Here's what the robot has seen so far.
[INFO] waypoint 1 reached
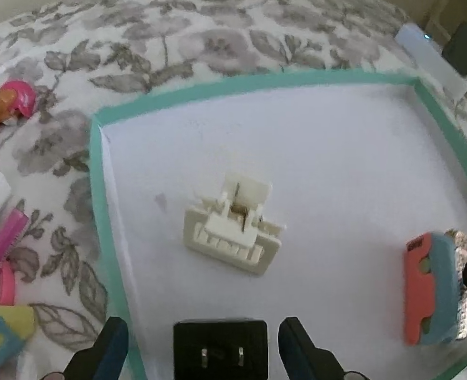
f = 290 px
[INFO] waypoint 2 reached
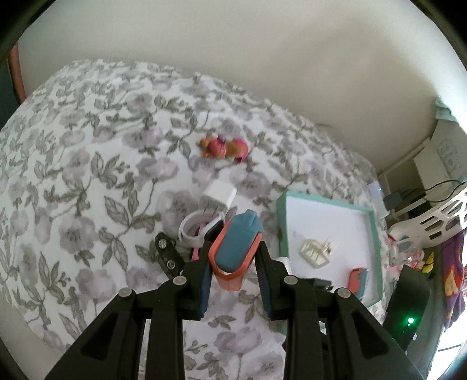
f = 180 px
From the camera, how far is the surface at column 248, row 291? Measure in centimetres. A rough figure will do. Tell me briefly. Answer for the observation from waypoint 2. Around 23 centimetres.
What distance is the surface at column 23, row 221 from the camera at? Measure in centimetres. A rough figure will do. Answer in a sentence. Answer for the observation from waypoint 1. It's roughly 15 centimetres from the lens.
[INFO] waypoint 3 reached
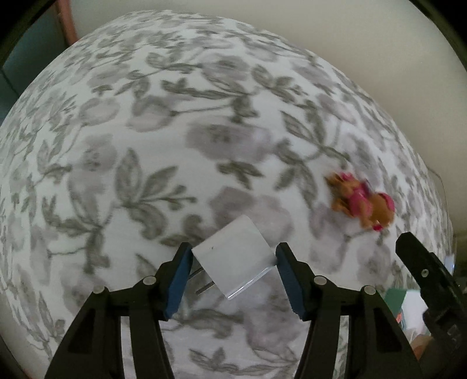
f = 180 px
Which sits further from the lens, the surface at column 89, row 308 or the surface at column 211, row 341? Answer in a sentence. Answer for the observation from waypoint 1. The surface at column 89, row 308 is farther.
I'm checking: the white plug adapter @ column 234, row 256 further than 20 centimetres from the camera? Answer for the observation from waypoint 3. No
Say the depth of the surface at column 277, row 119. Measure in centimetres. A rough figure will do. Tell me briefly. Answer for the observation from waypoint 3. About 17 centimetres from the camera.
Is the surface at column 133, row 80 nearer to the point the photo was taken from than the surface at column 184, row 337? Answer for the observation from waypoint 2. No
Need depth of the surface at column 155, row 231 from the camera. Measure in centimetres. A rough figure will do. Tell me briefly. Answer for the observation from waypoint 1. About 17 centimetres from the camera.
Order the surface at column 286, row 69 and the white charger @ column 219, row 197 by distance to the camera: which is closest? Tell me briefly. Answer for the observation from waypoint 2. The white charger @ column 219, row 197.
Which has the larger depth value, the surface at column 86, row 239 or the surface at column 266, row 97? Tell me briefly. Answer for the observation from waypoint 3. The surface at column 266, row 97, by depth.
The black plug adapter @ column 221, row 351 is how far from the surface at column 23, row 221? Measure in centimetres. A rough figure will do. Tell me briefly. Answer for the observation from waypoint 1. Around 14 centimetres.
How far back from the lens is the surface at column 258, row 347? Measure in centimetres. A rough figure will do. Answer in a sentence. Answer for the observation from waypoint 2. The surface at column 258, row 347 sits about 19 centimetres away.
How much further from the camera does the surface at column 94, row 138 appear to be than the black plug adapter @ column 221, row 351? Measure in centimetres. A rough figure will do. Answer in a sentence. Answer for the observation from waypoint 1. I'd say 7 centimetres.
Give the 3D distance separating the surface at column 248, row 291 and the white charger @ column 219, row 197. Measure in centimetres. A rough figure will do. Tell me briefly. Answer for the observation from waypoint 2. ~14 centimetres
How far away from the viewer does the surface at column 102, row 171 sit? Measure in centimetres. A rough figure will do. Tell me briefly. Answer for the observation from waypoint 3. Close to 13 centimetres.
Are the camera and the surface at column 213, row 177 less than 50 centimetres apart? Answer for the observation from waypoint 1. Yes
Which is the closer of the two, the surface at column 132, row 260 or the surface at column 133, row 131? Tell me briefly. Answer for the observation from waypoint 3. Looks like the surface at column 132, row 260.
